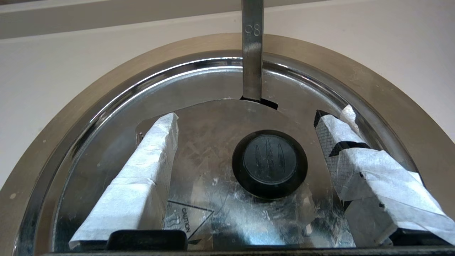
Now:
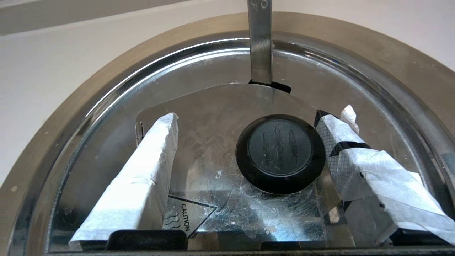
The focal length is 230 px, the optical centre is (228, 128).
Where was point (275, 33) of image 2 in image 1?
[263, 54]
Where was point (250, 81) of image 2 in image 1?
[241, 98]
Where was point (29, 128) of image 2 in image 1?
[26, 136]
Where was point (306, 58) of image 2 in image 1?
[290, 78]
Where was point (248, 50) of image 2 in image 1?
[239, 68]
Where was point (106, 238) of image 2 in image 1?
on the gripper
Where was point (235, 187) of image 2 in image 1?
[230, 193]
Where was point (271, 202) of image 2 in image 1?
[261, 205]
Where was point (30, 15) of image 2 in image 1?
[23, 22]
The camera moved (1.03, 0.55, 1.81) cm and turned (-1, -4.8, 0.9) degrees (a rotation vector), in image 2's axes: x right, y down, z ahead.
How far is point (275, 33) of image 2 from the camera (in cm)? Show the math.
Same point in image 1: (263, 54)
Lens distortion: small
Without the rotation = (263, 54) rotated by (1, 4.8, -0.9) degrees = (282, 48)
Shift in y = 48 - 33 = 15 px
Pixels from centre = 48 - 128 = -80 px
Depth = (focal length * move down - pixels from centre * move ahead) / shift = (230 * 0.55 - (-80) * 1.81) / 15 = (126.5 - (-144.8)) / 15 = 271.3 / 15 = 18.1 cm
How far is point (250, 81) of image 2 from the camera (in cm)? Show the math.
Same point in image 1: (241, 98)
Lens distortion: small
Without the rotation = (241, 98) rotated by (1, 4.8, -0.9) degrees = (260, 93)
Shift in y = 93 - 81 = 12 px
Pixels from centre = 93 - 128 = -35 px
Depth = (focal length * move down - pixels from centre * move ahead) / shift = (230 * 0.55 - (-35) * 1.81) / 12 = (126.5 - (-63.35)) / 12 = 189.85 / 12 = 15.8 cm
